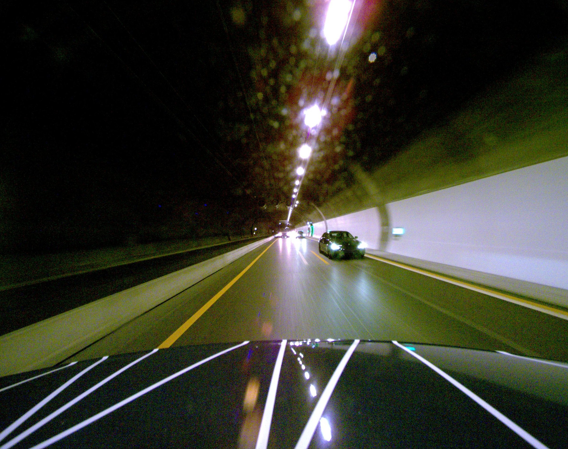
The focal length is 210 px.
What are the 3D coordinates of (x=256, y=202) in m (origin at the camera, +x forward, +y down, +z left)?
(42.85, -4.33, 5.52)

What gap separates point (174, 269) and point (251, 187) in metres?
21.3

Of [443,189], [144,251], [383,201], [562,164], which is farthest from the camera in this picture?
[144,251]

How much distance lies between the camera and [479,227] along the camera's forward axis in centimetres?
717

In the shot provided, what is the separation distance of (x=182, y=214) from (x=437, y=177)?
20104 mm

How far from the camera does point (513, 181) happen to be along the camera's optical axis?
591 centimetres

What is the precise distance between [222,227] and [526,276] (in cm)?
3353

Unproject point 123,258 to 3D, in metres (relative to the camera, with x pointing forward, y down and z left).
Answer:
(13.12, 2.07, 9.87)

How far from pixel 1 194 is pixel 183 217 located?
44.1ft

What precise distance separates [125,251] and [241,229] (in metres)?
35.4

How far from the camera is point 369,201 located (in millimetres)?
15418

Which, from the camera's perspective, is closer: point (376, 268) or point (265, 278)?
point (265, 278)

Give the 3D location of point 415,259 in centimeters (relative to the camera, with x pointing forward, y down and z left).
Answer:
(1037, 168, -638)

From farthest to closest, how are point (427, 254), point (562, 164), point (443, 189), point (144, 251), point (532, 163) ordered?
1. point (144, 251)
2. point (427, 254)
3. point (443, 189)
4. point (532, 163)
5. point (562, 164)

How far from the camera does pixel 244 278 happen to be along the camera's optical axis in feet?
25.0

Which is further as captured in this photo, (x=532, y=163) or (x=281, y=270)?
(x=281, y=270)

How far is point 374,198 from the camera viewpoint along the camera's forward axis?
47.4 feet

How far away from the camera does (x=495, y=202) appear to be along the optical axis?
6550 mm

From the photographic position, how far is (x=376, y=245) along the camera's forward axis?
15.0 meters

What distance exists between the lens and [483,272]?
22.2 ft

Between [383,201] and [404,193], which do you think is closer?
[404,193]

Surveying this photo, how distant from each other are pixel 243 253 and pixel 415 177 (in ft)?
33.1

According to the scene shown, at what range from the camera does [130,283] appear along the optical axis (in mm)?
7318
